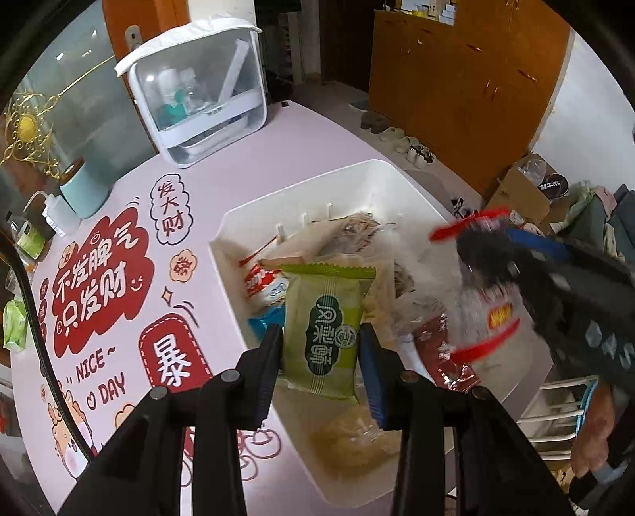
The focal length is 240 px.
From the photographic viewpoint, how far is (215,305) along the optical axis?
0.975ft

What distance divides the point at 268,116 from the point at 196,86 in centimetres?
23.5

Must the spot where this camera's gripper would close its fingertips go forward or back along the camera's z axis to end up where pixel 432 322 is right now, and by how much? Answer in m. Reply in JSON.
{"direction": "forward", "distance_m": 0.079}

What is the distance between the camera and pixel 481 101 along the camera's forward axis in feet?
3.09

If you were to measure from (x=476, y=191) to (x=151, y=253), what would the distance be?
1.84 metres

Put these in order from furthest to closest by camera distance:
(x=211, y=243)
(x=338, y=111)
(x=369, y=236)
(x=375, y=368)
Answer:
1. (x=338, y=111)
2. (x=369, y=236)
3. (x=211, y=243)
4. (x=375, y=368)

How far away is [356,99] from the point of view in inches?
82.34

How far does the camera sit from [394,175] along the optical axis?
0.29 metres

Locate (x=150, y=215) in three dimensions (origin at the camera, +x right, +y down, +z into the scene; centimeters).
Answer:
(-31.7, -10.3, 38.3)

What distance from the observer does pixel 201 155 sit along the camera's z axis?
44.4cm

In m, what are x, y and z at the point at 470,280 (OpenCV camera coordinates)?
(0.081, 0.006, 0.109)

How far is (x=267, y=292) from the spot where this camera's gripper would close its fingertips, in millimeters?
148

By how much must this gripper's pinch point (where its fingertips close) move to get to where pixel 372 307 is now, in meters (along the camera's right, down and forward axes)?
(0.050, -0.002, 0.074)

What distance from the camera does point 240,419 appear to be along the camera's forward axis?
62 mm

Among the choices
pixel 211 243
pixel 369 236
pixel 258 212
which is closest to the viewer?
pixel 211 243

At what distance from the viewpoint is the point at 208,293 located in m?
0.30

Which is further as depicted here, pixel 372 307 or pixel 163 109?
pixel 163 109

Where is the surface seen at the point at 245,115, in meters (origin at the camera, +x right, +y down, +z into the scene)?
(-0.153, -0.337, 0.444)

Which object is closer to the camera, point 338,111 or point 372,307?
point 372,307

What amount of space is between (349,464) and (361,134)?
201.0 centimetres

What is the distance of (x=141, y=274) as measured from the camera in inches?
12.70

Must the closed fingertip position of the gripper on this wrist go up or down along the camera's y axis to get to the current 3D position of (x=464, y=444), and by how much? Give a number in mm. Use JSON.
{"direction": "down", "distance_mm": 19}

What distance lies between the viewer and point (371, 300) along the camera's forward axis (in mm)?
209

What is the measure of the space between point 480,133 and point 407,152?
58.7 centimetres

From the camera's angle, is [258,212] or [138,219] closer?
[258,212]

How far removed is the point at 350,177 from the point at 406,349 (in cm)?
21.7

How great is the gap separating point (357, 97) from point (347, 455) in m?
2.81
